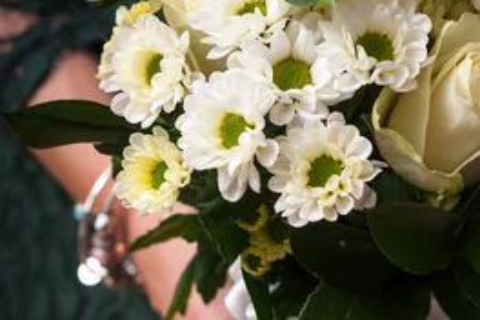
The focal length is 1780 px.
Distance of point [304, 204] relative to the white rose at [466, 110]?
About 7.5 centimeters.

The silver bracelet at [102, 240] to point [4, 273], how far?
About 15.5 centimeters.

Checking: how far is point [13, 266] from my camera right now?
About 110.5 centimeters.

